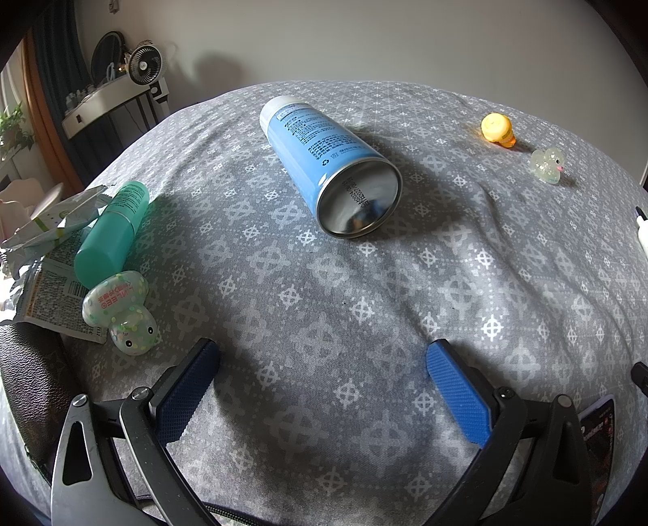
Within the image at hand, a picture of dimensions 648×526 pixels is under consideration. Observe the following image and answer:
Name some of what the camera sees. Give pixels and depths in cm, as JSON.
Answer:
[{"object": "glossy blue can", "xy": [324, 162], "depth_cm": 11.7}]

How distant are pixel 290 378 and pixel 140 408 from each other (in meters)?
0.060

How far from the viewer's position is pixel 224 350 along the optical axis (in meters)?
0.105

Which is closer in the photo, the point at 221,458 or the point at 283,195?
the point at 221,458

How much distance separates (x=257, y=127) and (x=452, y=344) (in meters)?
0.293

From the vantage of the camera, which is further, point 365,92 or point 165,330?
point 365,92

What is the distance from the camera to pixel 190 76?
806mm

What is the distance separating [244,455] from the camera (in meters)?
0.074

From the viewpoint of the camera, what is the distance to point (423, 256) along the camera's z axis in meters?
0.129

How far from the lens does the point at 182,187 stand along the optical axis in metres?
0.194

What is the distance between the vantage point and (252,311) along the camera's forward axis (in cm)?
11.7

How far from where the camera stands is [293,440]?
0.079 m

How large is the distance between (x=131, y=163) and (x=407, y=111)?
41.3 centimetres

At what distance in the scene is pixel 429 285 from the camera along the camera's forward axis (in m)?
0.118

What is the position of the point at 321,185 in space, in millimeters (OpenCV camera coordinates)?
(1, -40, 114)

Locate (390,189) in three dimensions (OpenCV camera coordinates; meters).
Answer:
(0.039, -0.043, 0.127)

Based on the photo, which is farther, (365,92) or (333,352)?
(365,92)

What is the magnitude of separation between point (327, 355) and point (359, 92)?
38.2cm
